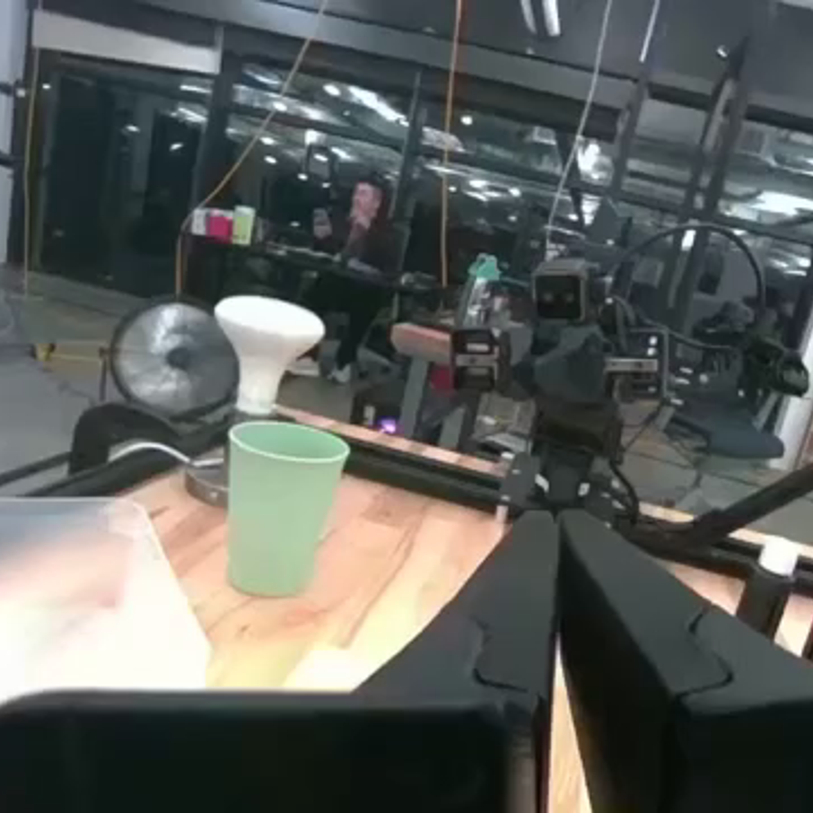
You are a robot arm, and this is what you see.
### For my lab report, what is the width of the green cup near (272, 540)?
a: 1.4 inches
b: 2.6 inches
b

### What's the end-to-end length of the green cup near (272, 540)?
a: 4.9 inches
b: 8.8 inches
a

